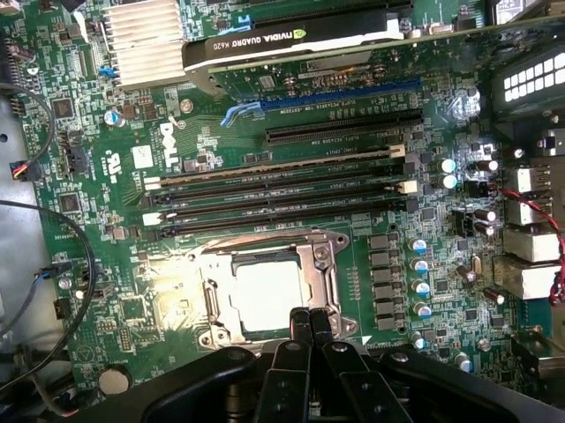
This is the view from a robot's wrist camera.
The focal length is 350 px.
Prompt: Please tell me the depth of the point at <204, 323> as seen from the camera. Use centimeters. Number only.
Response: 22.7

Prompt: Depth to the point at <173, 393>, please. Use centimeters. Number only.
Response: 8.1

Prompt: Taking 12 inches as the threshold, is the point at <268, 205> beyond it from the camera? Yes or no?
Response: no

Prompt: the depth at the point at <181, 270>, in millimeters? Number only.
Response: 223

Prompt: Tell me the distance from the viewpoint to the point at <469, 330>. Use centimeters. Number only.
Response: 21.8

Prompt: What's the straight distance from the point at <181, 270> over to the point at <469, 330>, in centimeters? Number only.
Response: 18.7

